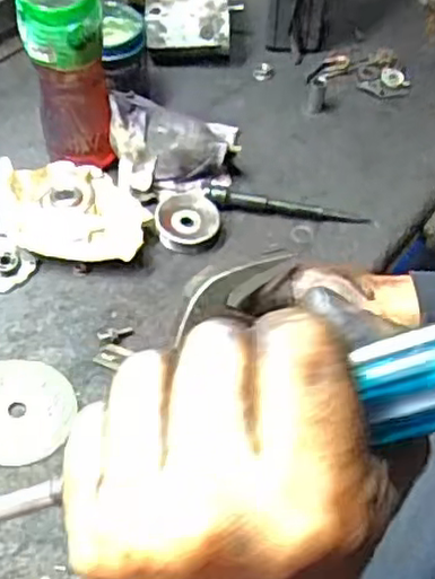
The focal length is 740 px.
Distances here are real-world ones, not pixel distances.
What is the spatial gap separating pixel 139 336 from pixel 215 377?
503mm

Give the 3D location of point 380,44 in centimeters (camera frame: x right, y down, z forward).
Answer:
(21.4, -32.3, 98.7)

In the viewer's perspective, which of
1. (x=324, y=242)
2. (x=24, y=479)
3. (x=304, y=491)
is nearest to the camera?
(x=304, y=491)

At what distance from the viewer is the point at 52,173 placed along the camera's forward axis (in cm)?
77.5

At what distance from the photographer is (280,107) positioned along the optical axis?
0.906 meters

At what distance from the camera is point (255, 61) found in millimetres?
959

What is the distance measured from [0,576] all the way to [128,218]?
35.1 centimetres

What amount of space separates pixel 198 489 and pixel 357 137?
0.734 meters

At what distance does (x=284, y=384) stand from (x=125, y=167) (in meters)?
0.622

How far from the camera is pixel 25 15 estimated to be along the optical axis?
2.215 ft

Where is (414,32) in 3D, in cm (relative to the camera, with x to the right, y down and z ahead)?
(26.5, -34.7, 101.0)

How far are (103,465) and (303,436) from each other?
6.1 centimetres

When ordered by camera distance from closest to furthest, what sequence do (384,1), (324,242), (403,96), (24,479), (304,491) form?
1. (304,491)
2. (24,479)
3. (324,242)
4. (403,96)
5. (384,1)

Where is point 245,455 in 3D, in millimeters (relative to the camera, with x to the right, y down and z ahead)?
(7, 43, 192)

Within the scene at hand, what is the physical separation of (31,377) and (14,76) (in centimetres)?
42.1

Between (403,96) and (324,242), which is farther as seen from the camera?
(403,96)

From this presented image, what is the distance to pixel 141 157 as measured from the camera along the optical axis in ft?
2.569

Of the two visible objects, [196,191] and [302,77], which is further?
[302,77]

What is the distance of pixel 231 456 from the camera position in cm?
19.2

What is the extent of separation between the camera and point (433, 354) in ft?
0.656

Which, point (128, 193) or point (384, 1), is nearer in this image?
point (128, 193)

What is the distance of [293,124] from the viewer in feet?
2.886

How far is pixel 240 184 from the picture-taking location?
0.806 metres
